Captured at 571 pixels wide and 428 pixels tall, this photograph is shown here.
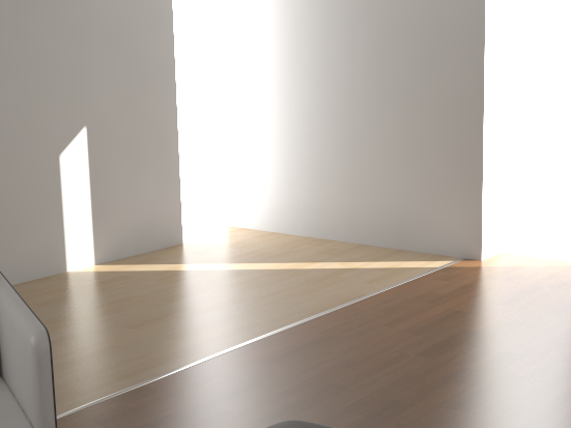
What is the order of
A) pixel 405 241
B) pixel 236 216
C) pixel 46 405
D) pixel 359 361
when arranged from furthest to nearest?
pixel 236 216 > pixel 405 241 > pixel 359 361 > pixel 46 405

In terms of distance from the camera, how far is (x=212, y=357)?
4.29 m

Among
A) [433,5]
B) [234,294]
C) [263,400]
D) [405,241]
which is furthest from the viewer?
[405,241]

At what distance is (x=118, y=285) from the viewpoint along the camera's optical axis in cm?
567

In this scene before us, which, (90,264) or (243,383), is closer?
(243,383)

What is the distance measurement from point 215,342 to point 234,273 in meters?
1.43

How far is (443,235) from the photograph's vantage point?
6.25 metres

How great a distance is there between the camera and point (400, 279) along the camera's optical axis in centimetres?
565

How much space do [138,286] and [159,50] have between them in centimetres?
182

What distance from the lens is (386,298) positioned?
205 inches

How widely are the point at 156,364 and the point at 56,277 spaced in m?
1.94

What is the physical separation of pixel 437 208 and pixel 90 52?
2533 millimetres

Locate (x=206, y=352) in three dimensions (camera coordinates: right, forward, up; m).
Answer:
(-0.37, 4.36, -0.66)

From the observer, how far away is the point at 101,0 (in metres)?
6.07

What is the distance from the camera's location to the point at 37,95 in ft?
18.9

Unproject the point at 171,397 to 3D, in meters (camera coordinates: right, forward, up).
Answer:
(-0.47, 3.81, -0.76)

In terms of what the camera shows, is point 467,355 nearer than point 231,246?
Yes

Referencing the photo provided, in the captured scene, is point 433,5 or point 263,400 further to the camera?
point 433,5

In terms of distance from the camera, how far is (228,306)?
5.15 metres

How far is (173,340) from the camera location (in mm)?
4565

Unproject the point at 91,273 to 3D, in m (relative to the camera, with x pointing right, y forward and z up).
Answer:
(-1.26, 6.01, -0.38)

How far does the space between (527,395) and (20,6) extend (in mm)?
3775

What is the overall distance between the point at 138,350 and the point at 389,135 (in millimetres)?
2725
